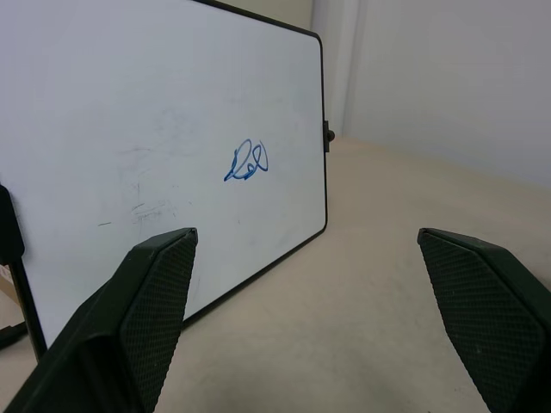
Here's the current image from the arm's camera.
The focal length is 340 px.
At which pixel can you see the drawings, and how far away, in millimeters?
(247, 160), 256 mm
closer one? point (440, 266) / point (199, 314)
point (440, 266)
does point (131, 181) sit further than 400 mm away from the lens
no
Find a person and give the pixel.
not visible
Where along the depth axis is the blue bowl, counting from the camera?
blue bowl not visible
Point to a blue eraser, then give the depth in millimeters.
blue eraser not found
